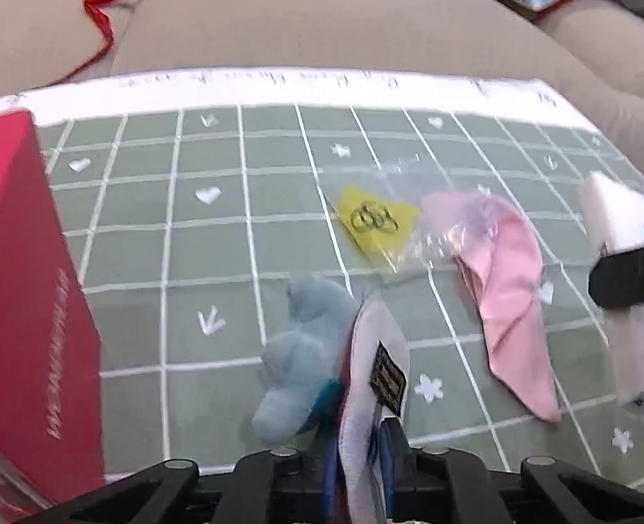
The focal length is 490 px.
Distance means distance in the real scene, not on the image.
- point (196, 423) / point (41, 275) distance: 3.5 inches
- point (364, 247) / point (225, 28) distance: 15.4 inches
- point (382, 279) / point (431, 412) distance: 3.1 inches
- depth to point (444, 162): 13.7 inches
